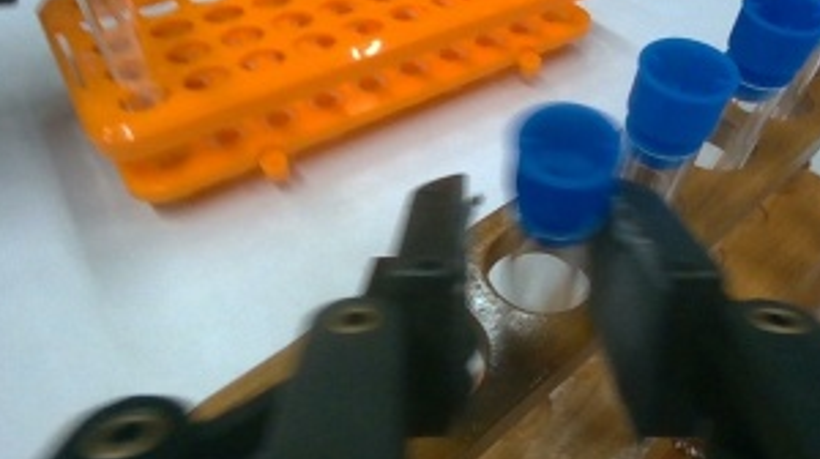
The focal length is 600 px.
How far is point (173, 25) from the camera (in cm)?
25.5
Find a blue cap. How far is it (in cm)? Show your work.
Position in the image: (567, 135)
Endpoints: (517, 174), (613, 174)
Size in the image = 613 − 517 = 96 px
Real size ≈ 1.2 cm
Depth = focal length × real size ÷ size in the image = 600 × 1.2 ÷ 96 = 7.5 cm
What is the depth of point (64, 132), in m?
0.28
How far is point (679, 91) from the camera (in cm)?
9.3
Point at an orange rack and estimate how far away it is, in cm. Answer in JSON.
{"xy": [312, 28], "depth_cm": 25.1}
